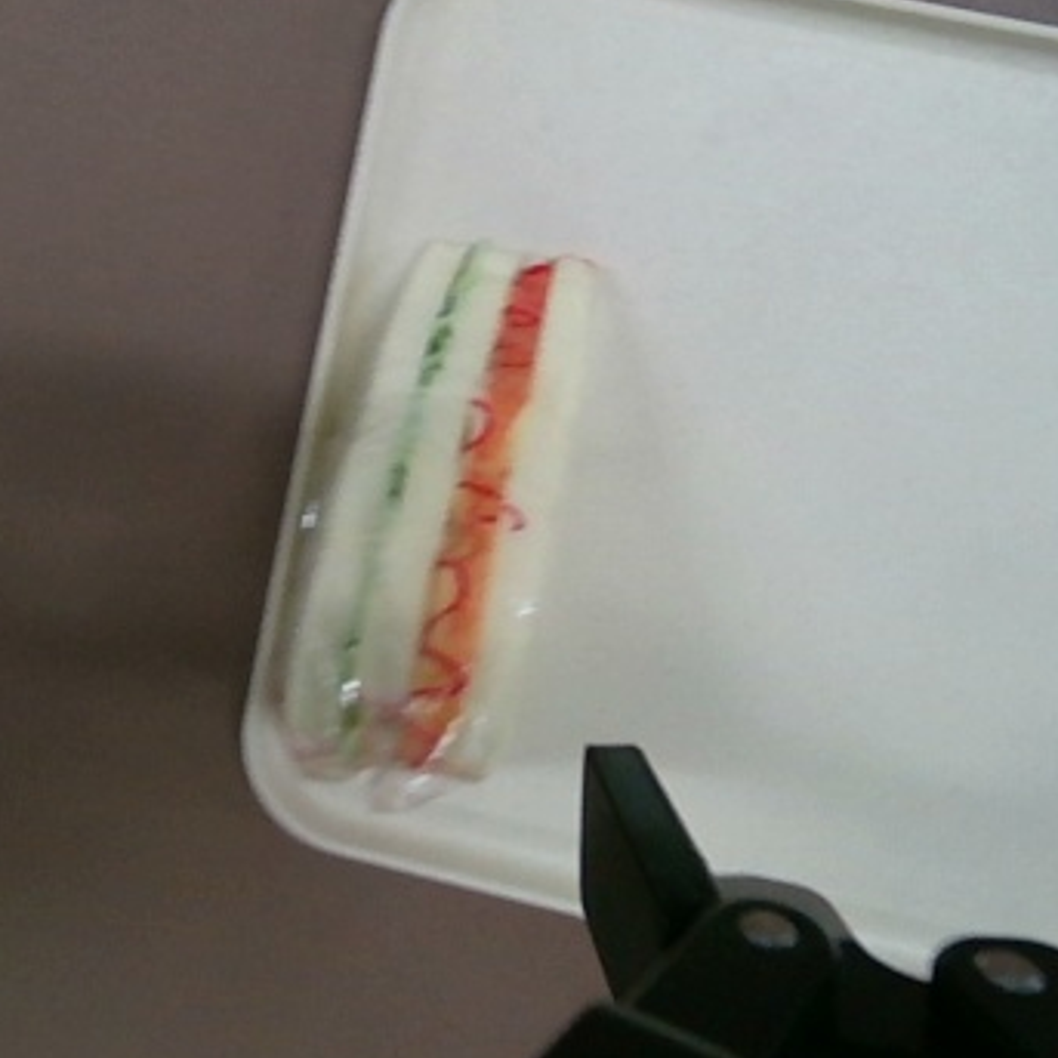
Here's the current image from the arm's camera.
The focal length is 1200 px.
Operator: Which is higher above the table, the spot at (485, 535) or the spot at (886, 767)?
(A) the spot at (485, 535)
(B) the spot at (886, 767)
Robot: A
